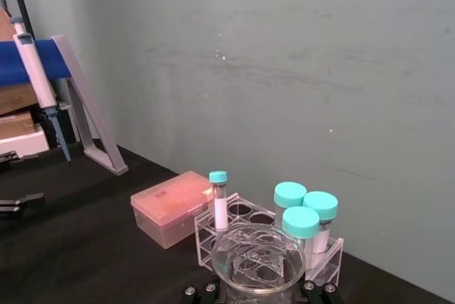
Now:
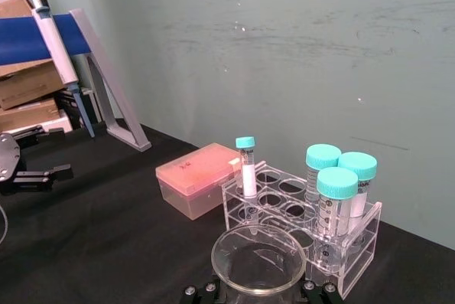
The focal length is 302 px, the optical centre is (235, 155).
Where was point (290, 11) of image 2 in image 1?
[268, 45]
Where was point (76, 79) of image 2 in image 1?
[54, 103]
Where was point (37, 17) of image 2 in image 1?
[18, 42]
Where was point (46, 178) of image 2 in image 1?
[17, 207]
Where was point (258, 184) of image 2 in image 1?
[229, 216]
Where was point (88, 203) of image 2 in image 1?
[60, 229]
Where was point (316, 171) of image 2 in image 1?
[283, 208]
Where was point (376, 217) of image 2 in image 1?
[338, 251]
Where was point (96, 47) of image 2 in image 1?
[77, 71]
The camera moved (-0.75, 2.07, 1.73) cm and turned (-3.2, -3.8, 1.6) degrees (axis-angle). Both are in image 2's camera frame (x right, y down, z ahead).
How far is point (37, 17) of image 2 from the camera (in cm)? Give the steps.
Match in image 1: (18, 42)
Lens distortion: small
With the camera's turn undone = (18, 42) rotated by (3.2, 3.8, -1.6) degrees = (40, 34)
Shift in y = 34 − 17 = 17 px
Pixels from centre = 34 − 155 = -121 px
Depth = (focal length × move down − pixels from centre × move ahead) / shift = (302 × 2.07 − (-121) × 1.73) / 17 = (625.14 − (-209.33)) / 17 = 834.47 / 17 = 49.1 cm
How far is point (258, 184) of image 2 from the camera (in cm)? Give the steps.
Match in image 1: (229, 216)
Lens distortion: small
With the camera's turn undone = (229, 216) rotated by (3.2, 3.8, -1.6) degrees = (250, 199)
Shift in y = 199 − 184 = 15 px
Pixels from centre = 199 − 155 = 44 px
Depth = (focal length × move down − pixels from centre × move ahead) / shift = (302 × 2.07 − 44 × 1.73) / 15 = (625.14 − 76.12) / 15 = 549.02 / 15 = 36.6 cm
